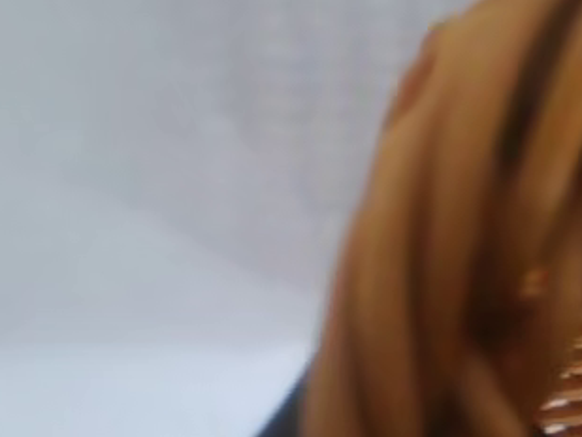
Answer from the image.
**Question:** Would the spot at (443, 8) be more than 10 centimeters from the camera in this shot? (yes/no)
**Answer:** Yes

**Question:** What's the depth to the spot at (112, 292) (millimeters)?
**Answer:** 220 millimeters

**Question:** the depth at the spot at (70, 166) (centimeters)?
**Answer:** 20.7 centimeters

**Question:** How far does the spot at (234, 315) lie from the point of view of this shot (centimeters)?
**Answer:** 23.0 centimeters

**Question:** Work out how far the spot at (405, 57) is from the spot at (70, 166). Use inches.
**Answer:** 3.0 inches

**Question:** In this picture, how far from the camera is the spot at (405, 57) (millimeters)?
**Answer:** 215 millimeters

